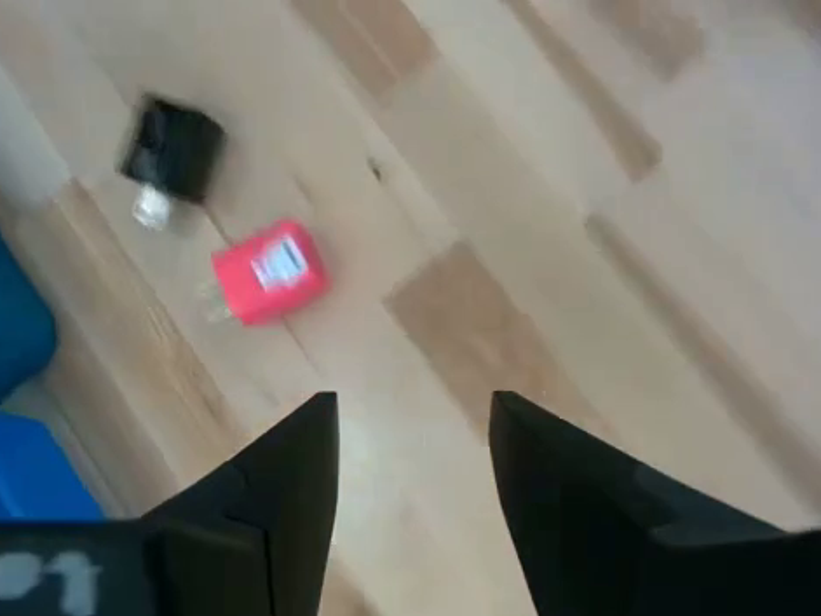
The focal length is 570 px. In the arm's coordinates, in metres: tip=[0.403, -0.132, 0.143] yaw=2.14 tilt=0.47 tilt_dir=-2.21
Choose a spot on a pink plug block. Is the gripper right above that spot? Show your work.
Pink plug block: pixel (269, 278)
Spot straight below the gripper: (450, 390)
Offset right in the picture ≈ -0.072 m
Offset up in the picture ≈ 0.047 m
Picture right, in the arm's axes = (cos(yaw), sin(yaw)) = (cos(2.14), sin(2.14)) = (-0.539, 0.842)
Picture up, in the arm's axes = (-sin(yaw), cos(yaw)) = (-0.842, -0.539)
Move = offset right × picture right + offset up × picture up = -0.072 × (-0.539, 0.842) + 0.047 × (-0.842, -0.539) = (-0.001, -0.086) m
New position = tip + move = (0.403, -0.132) + (-0.001, -0.086) = (0.402, -0.218) m
Distance to move = √((-0.001)² + (-0.086)²) = 0.086 m
Lined up (within 0.02 m)? 0.086 ≥ 0.02, so no
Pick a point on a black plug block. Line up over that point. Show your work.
Black plug block: pixel (175, 149)
Spot straight below the gripper: (450, 390)
Offset right in the picture ≈ -0.115 m
Offset up in the picture ≈ 0.104 m
Picture right, in the arm's axes = (cos(yaw), sin(yaw)) = (cos(2.14), sin(2.14)) = (-0.539, 0.842)
Picture up, in the arm's axes = (-sin(yaw), cos(yaw)) = (-0.842, -0.539)
Move = offset right × picture right + offset up × picture up = -0.115 × (-0.539, 0.842) + 0.104 × (-0.842, -0.539) = (-0.026, -0.153) m
New position = tip + move = (0.403, -0.132) + (-0.026, -0.153) = (0.377, -0.285) m
Distance to move = √((-0.026)² + (-0.153)²) = 0.155 m
Lined up already (within 0.02 m)? 0.155 ≥ 0.02, so no
